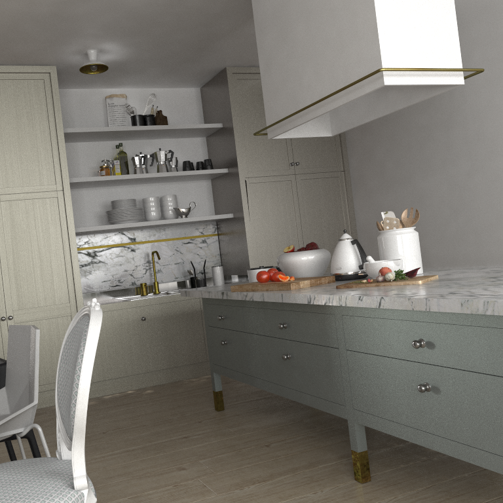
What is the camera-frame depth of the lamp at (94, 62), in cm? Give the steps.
Opposite edges: (79, 68), (108, 68)
Actual span across the view ≈ 19.4 cm
Span in pixels = 108 - 79 = 29 px
Focal length ≈ 580 px
Depth = focal length * actual span / span in pixels = 580 * 19.4 / 29 = 388.0 cm
